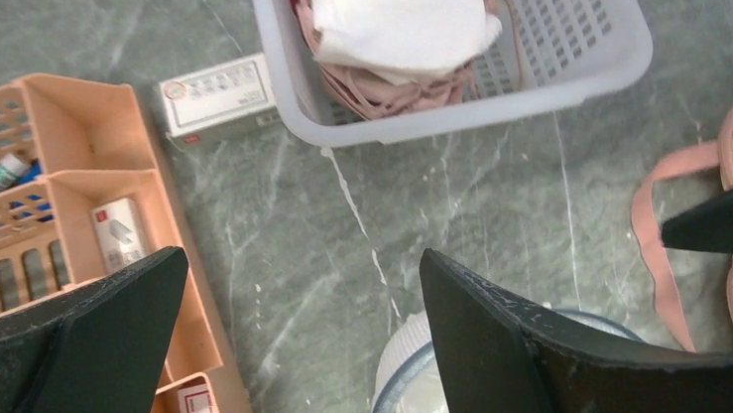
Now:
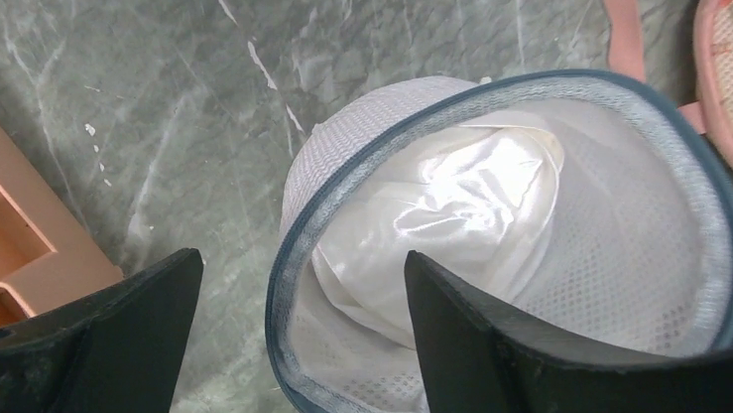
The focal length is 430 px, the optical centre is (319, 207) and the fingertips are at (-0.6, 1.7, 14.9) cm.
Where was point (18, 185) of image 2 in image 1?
[210, 313]
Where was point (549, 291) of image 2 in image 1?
out of view
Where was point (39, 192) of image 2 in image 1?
[217, 322]
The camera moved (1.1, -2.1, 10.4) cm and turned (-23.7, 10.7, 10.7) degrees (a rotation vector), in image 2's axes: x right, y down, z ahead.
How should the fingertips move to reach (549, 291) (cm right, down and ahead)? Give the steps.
In image 1: out of view, so can't triangulate
Depth: about 23.0 cm
Right of the camera: about 12.5 cm
Down from the camera: about 4.5 cm
Offset = (right, down, depth) - fingertips = (12.5, 4.5, 23.0) - (-0.6, 1.7, 14.9) = (13.1, 2.8, 8.1) cm
Between the fingers? no
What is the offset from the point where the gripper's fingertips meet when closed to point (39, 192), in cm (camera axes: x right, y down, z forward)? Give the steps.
In image 1: (217, 322)
Lens distortion: small
With the camera's turn undone = (217, 322) rotated by (23.7, -10.7, -10.7) degrees = (139, 168)
Parallax in x = 139 - 39 = 100 px
Pixels from centre = 139 - 319 = -180 px
Depth = (focal length * move right - pixels from centre * move ahead) / parallax = (430 * 1.1 - (-180) * 10.4) / 100 = (473 - (-1872)) / 100 = 2345 / 100 = 23.4 cm
Right of the camera: about -15.4 cm
Down from the camera: about -0.8 cm
Offset = (right, down, depth) - fingertips = (-15.4, -0.8, 23.4) - (-0.6, 1.7, 14.9) = (-14.8, -2.5, 8.5) cm
Between the fingers? no
